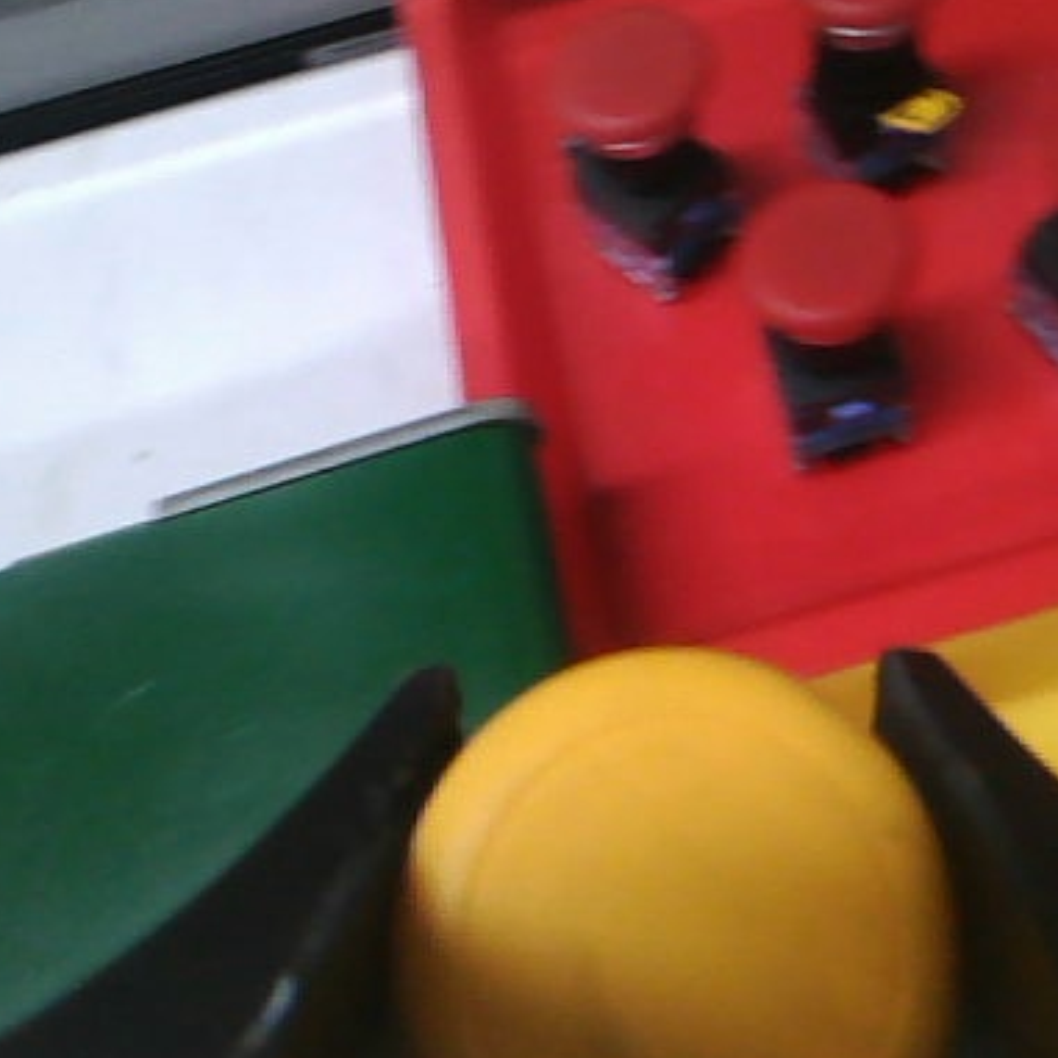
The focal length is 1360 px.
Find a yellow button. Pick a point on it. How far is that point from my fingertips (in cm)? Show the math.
Where the fingertips would meet: pixel (693, 768), depth ≈ 11.7 cm
Yellow button: pixel (676, 876), depth ≈ 8.3 cm
Forward = object depth - fingertip depth = 8.3 - 11.7 = -3.4 cm
Right of the fingertips ≈ -0.2 cm
Down from the fingertips ≈ -0.3 cm
Distance = sqrt(forward^2 + right^2 + down^2) = sqrt((-3.4)^2 + (-0.2)^2 + (-0.3)^2) = 3.4 cm
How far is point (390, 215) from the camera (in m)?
0.403
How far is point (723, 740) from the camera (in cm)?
8.7
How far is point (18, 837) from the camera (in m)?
0.261
